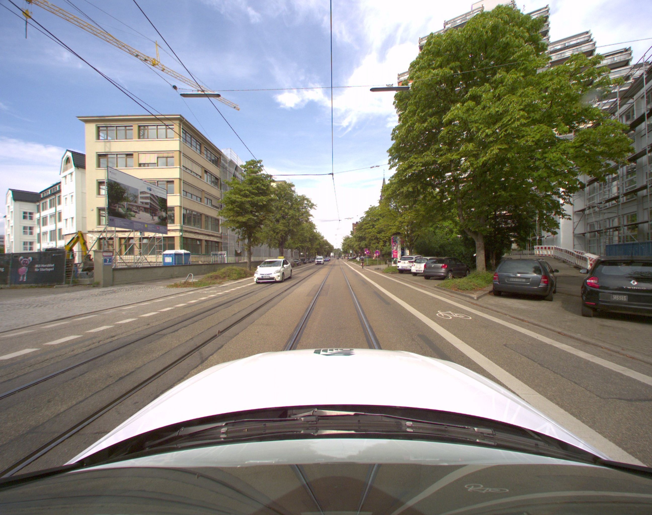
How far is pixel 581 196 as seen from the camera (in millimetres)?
21923

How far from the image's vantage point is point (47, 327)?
594 cm

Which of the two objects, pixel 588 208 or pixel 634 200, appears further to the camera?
pixel 588 208

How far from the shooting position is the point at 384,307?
23.7 feet

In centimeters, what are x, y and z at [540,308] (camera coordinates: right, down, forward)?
(606, 150, 706)

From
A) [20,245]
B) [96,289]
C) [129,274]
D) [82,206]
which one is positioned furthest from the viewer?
[20,245]

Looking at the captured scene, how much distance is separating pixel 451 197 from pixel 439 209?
986mm

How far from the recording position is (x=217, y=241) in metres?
44.7

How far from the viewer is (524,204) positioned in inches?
611

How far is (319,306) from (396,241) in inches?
918

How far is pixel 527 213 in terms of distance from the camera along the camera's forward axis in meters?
15.3

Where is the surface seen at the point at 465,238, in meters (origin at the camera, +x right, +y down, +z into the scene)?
(11.12, -1.47, 20.13)

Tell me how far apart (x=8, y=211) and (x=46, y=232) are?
18.1 m

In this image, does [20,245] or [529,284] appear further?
[20,245]

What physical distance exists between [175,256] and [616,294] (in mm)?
25259

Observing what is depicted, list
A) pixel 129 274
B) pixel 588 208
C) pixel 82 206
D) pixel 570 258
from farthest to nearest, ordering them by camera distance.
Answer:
1. pixel 82 206
2. pixel 588 208
3. pixel 570 258
4. pixel 129 274

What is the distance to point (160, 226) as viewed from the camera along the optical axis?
1849 cm

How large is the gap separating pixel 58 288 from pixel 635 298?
22.7 m

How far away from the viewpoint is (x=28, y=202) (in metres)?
65.1

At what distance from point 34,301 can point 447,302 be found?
1533cm

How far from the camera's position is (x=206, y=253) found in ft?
150

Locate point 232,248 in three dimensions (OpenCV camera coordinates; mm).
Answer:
(-18938, -1388, 47239)

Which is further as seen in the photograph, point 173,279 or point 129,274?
point 173,279
